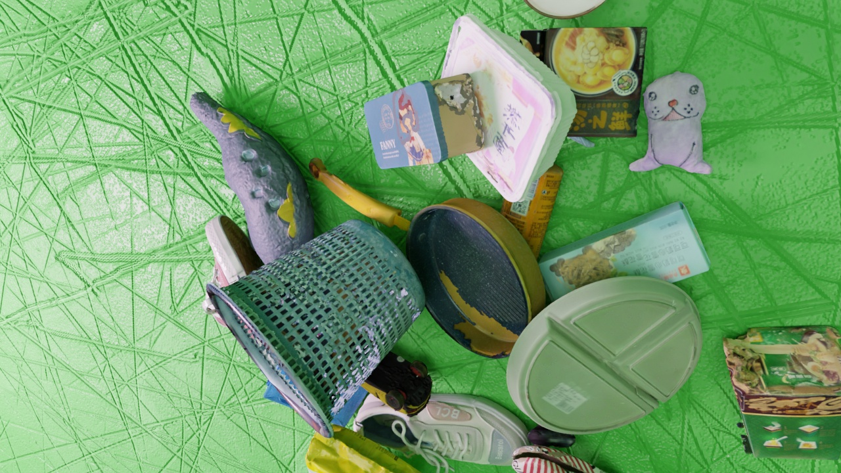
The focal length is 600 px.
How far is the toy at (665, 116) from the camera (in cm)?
64.4
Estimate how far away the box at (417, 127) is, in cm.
68.7
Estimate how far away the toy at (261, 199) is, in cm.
81.4
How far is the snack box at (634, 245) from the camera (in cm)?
69.0
